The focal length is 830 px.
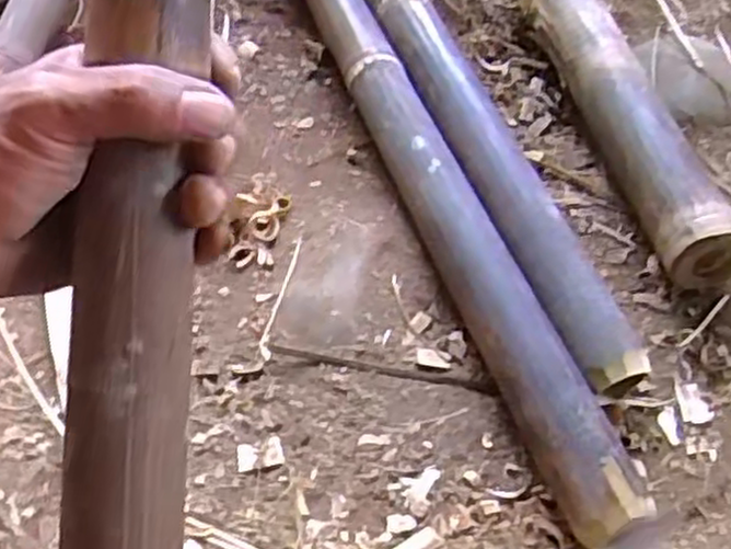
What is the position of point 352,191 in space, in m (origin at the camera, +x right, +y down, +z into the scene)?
(-0.010, -0.067, 0.663)

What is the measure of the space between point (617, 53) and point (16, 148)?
558 mm

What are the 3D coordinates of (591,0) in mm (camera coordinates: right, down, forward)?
(205, -249, 743)

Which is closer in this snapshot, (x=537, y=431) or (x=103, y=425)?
(x=103, y=425)

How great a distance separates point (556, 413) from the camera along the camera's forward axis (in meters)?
0.497

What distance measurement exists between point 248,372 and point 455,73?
0.299 metres

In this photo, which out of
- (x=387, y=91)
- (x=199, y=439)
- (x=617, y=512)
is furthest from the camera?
(x=387, y=91)

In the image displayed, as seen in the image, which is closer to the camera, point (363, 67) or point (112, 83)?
point (112, 83)

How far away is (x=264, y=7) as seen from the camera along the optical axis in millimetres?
792

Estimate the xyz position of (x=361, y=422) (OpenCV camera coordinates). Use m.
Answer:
(-0.002, 0.095, 0.535)

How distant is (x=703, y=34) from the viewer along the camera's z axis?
2.722 feet

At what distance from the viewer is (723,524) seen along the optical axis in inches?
20.20

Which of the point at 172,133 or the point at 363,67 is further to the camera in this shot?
the point at 363,67

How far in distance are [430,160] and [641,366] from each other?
0.705ft

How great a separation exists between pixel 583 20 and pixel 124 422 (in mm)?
590

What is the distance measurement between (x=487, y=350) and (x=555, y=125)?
27.5cm

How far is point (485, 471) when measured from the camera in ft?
1.729

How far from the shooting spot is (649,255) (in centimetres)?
63.8

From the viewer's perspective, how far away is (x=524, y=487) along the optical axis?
522mm

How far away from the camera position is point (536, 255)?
1.881 feet

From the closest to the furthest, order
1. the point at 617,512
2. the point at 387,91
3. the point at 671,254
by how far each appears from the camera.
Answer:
the point at 617,512
the point at 671,254
the point at 387,91

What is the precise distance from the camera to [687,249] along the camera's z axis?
1.901 feet

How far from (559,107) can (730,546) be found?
401 mm
